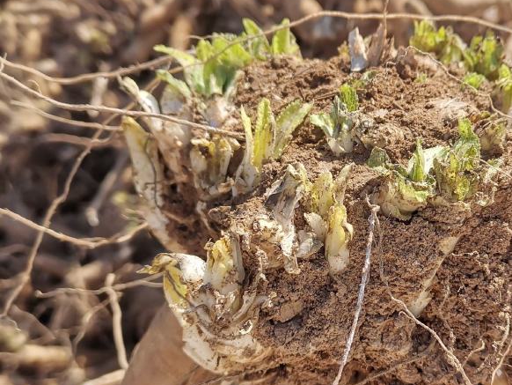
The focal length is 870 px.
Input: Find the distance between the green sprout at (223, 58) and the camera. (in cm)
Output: Approximately 21.3 cm.
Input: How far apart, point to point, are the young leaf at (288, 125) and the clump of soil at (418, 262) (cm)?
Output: Approximately 4.3 cm.
